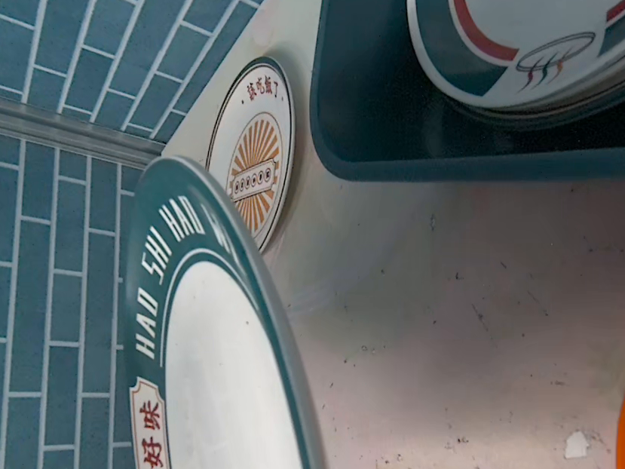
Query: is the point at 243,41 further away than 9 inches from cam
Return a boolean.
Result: true
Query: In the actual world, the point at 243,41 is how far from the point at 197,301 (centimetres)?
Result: about 46.2 centimetres
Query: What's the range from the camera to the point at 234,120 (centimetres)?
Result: about 54.3 centimetres
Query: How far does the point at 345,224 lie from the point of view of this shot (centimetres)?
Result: about 36.7 centimetres
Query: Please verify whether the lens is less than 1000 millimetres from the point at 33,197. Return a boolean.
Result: true
